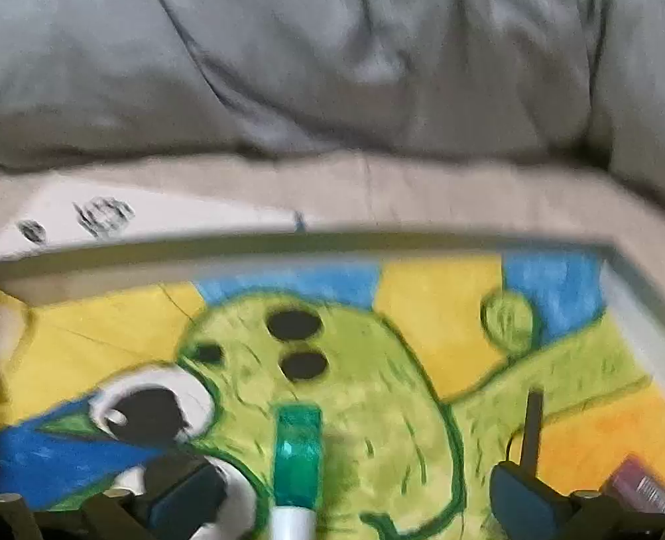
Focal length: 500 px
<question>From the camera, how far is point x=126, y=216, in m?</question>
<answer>Approximately 0.29m.</answer>
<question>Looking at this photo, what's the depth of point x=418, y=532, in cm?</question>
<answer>Its depth is about 15cm.</answer>
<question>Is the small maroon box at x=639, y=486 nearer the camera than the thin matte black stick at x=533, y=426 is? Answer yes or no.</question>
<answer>yes</answer>
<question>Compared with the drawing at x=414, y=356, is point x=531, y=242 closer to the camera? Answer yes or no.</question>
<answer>no</answer>
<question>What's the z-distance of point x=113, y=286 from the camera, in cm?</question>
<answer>23cm from the camera.</answer>
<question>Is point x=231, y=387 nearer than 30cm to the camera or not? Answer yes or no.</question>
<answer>yes</answer>
